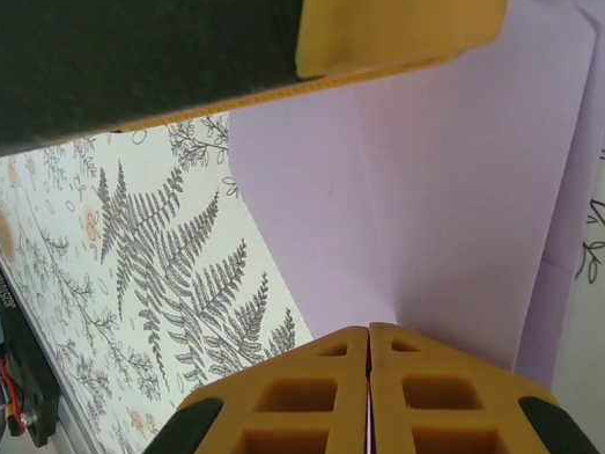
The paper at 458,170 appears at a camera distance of 9.0 cm.
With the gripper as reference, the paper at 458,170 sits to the right.
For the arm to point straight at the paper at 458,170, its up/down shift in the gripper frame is 3.4 cm up.
